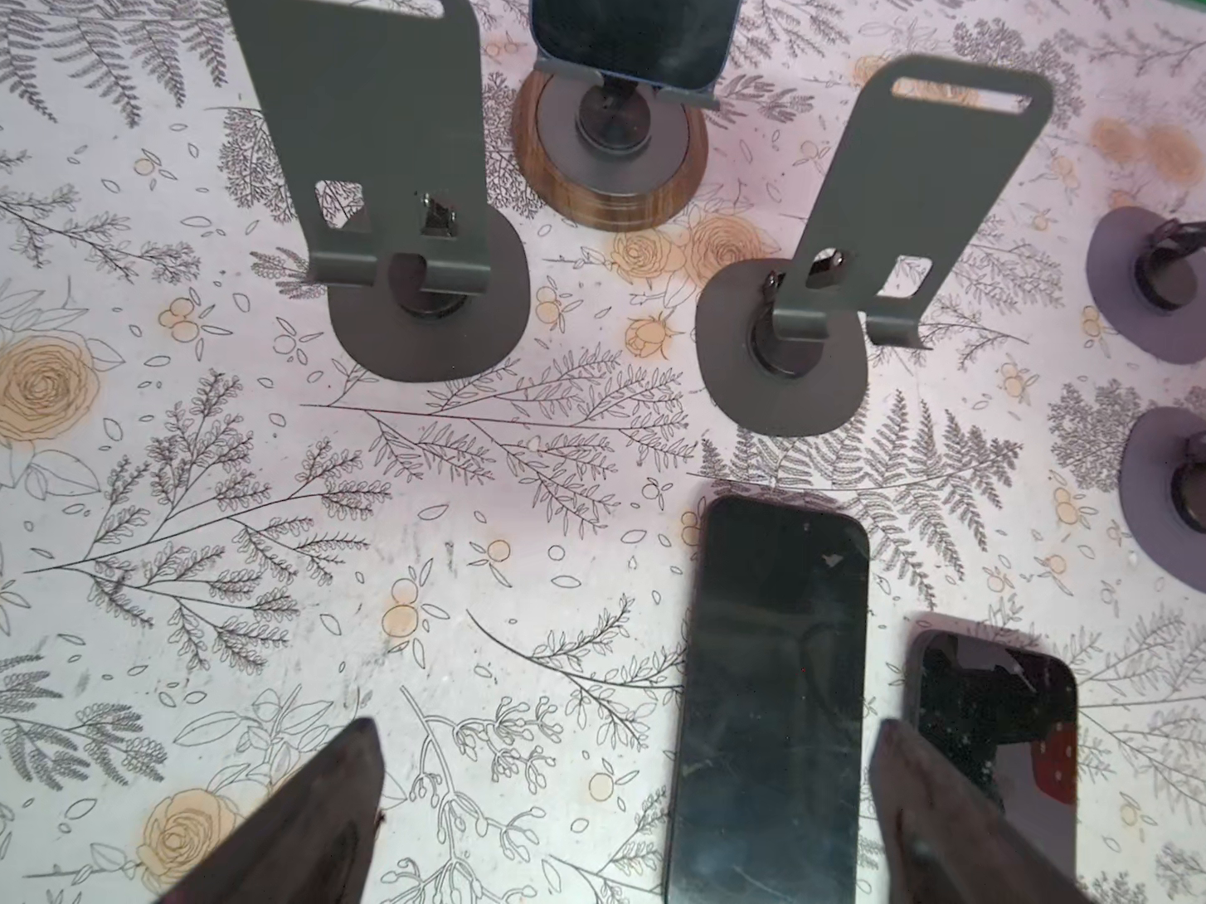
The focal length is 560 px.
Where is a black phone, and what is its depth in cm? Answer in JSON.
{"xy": [987, 698], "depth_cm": 22.9}
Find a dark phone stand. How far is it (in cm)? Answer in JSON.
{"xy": [367, 80], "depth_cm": 14.6}
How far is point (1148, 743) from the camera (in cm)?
24.4
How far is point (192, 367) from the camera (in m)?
0.219
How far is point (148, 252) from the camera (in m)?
0.226
